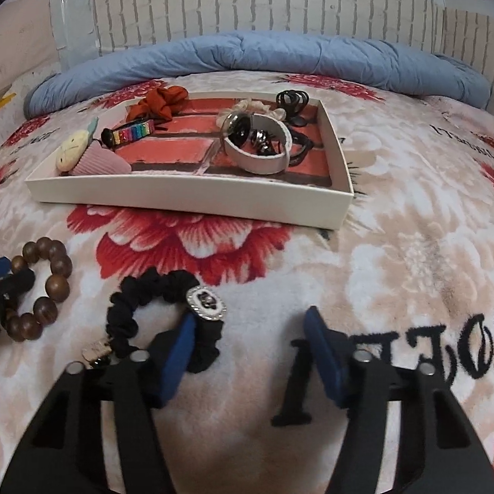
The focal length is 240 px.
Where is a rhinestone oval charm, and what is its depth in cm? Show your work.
Location: (206, 304)
Opposite edges: (190, 289), (222, 319)
Size in the image = √((222 − 190)² + (319 − 289)²) = 44 px
Real size ≈ 2.3 cm
Depth = focal length × real size ÷ size in the image = 240 × 2.3 ÷ 44 = 12.5 cm
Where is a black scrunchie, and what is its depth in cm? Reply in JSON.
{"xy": [138, 292], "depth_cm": 11.5}
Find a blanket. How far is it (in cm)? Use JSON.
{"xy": [436, 268], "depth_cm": 13.8}
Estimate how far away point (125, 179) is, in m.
0.150
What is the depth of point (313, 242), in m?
0.158
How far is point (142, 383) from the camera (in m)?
0.063
